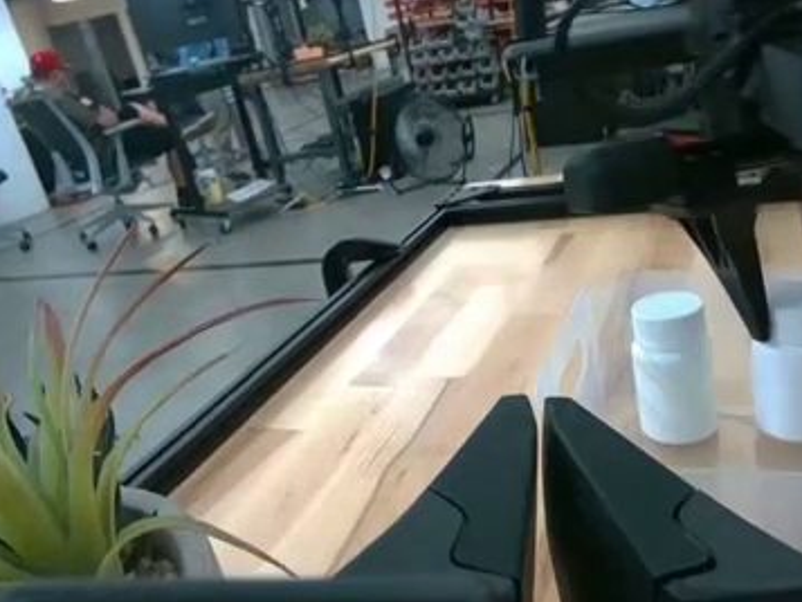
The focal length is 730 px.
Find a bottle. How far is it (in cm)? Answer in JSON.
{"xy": [672, 362], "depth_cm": 35.2}
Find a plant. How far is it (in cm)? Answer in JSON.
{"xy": [32, 526], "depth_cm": 14.2}
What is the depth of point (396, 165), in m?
3.744
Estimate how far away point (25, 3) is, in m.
4.011
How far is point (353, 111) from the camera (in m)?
3.694
